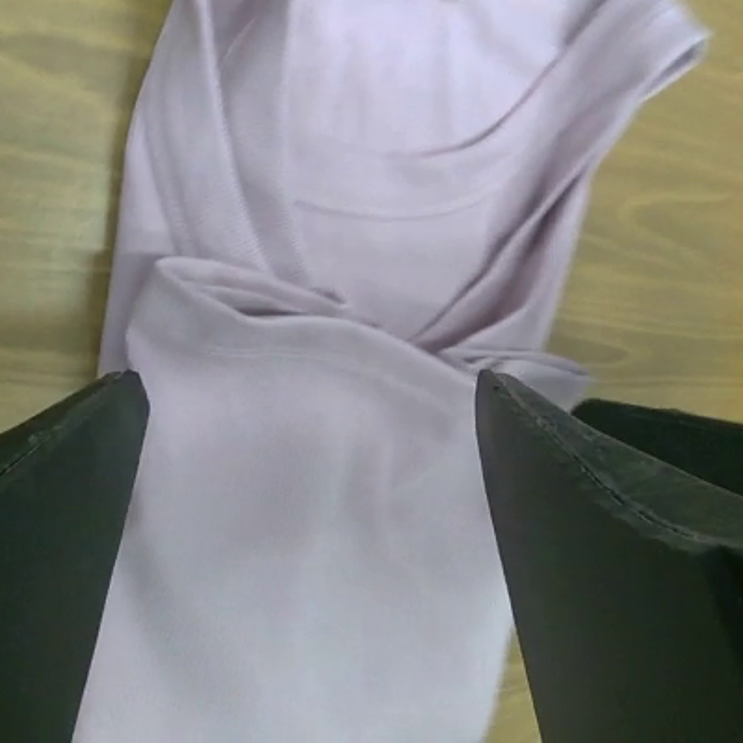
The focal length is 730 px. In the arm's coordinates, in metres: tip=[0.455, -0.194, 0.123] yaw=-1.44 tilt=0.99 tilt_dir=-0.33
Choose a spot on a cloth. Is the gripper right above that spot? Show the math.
Cloth: at (383, 101)
Spot straight below the gripper: (154, 349)
Offset right in the image: about 0.092 m
Offset up in the image: about 0.090 m
Image right, in the arm's axes = (cos(yaw), sin(yaw)) = (cos(-1.44), sin(-1.44)) = (0.130, -0.991)
Image up, in the arm's axes = (-sin(yaw), cos(yaw)) = (0.991, 0.130)
Move = offset right * image right + offset up * image up = 0.092 * (0.130, -0.991) + 0.090 * (0.991, 0.130) = (0.101, -0.079) m
Target = tip + move = (0.455, -0.194) + (0.101, -0.079) = (0.556, -0.273) m
Length of the move = sqrt(0.101^2 + (-0.079)^2) = 0.128 m
Lined up (within 0.02 m)? 0.128 >= 0.02, so no
